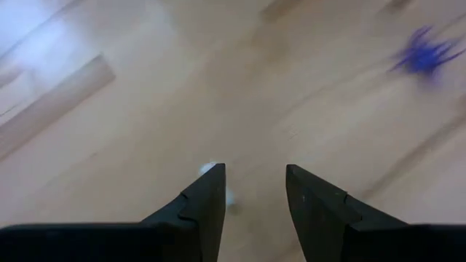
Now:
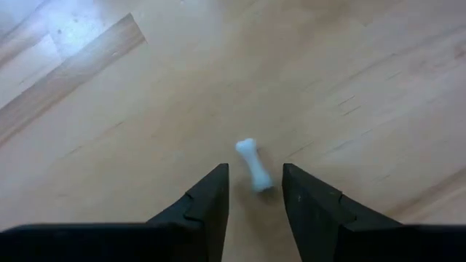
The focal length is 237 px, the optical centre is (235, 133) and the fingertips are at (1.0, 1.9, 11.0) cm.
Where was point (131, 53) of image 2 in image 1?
[103, 89]
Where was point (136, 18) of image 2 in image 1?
[107, 58]
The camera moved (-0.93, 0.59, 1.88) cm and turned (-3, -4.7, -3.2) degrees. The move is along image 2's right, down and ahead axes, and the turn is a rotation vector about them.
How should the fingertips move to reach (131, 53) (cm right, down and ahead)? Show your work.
In image 1: (103, 89)
Lens distortion: small
Corrected for the turn = (103, 89) rotated by (3, 4.7, 3.2) degrees = (129, 71)
Disparity in y = 71 − 53 = 18 px
Pixels from centre = 71 − 133 = -62 px
Depth = (focal length × move down − pixels from centre × move ahead) / disparity = (237 × 0.59 − (-62) × 1.88) / 18 = (139.83 − (-116.56)) / 18 = 256.39 / 18 = 14.2 cm
Right of the camera = (x − centre x) × depth / focal length = (131 − 235) × 14.2 / 237 = -6.2 cm
Down from the camera = (y − centre y) × depth / focal length = (53 − 133) × 14.2 / 237 = -4.8 cm
From the fingertips = (right, down, depth) − fingertips = (-6.2, -4.8, 14.2) − (1.0, 1.9, 11.0) = (-7.2, -6.7, 3.2) cm
Between the fingers? no
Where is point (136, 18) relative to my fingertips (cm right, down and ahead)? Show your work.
In image 1: (107, 58)
Lens distortion: small
Corrected for the turn = (107, 58) rotated by (3, 4.7, 3.2) degrees = (134, 41)
Disparity in y = 41 − 18 = 23 px
Pixels from centre = 41 − 133 = -92 px
Depth = (focal length × move down − pixels from centre × move ahead) / disparity = (237 × 0.59 − (-92) × 1.88) / 23 = (139.83 − (-172.96)) / 23 = 312.79 / 23 = 13.6 cm
Right of the camera = (x − centre x) × depth / focal length = (136 − 235) × 13.6 / 237 = -5.7 cm
Down from the camera = (y − centre y) × depth / focal length = (18 − 133) × 13.6 / 237 = -6.6 cm
From the fingertips = (right, down, depth) − fingertips = (-5.7, -6.6, 13.6) − (1.0, 1.9, 11.0) = (-6.7, -8.5, 2.6) cm
Between the fingers? no
